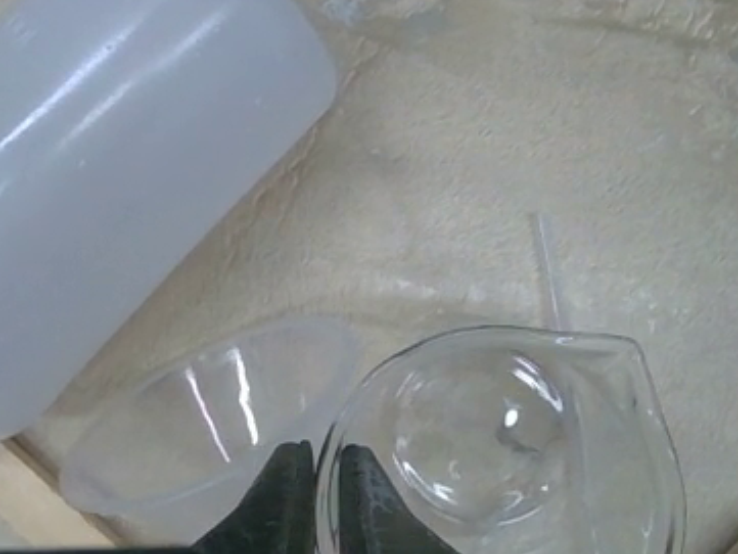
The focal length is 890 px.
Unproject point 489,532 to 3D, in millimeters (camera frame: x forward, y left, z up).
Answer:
(211, -28, -60)

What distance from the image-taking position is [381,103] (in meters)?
0.210

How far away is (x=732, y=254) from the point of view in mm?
218

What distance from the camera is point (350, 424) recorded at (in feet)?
0.684

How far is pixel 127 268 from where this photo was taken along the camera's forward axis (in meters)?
0.165

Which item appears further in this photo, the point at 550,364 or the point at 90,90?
the point at 550,364

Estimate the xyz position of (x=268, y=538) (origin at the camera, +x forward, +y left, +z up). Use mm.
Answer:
(95, 11, -28)

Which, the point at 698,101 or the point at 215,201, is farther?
the point at 698,101

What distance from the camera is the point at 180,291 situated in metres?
0.206

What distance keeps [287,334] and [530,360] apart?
0.189ft

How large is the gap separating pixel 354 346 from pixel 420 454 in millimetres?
29

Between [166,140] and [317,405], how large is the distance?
0.080m

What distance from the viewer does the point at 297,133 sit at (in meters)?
0.174

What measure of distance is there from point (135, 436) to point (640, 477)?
11.9 cm

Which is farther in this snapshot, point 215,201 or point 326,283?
point 326,283

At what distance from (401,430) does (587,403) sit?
0.147 feet

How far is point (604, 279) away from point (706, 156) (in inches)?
1.55

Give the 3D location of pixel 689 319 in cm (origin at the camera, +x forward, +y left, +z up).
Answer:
(21.7, -7.7, -1.0)

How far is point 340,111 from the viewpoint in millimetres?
209

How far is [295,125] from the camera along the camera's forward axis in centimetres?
17.2

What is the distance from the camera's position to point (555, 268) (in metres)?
0.214
